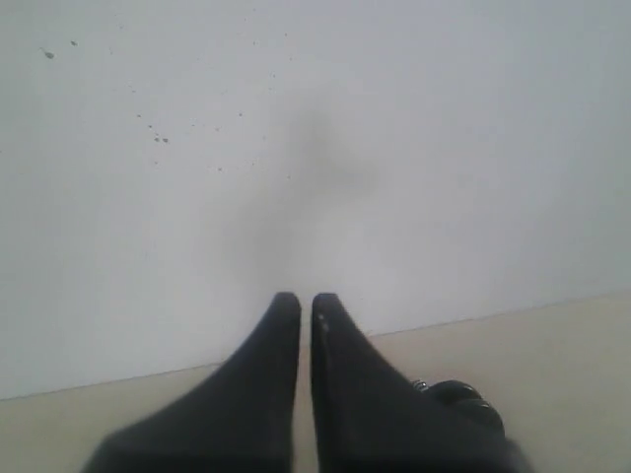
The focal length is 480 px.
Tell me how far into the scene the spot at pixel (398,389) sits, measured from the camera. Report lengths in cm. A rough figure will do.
Somewhere near 8 cm.
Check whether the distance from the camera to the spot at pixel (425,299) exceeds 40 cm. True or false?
true
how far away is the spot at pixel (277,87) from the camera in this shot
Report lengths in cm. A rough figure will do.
It's about 56 cm away.
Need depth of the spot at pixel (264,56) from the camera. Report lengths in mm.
Approximately 542 mm.
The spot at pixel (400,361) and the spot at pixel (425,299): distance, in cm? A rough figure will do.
I get 11 cm.
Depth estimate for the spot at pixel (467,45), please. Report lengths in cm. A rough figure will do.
The spot at pixel (467,45) sits about 63 cm away.
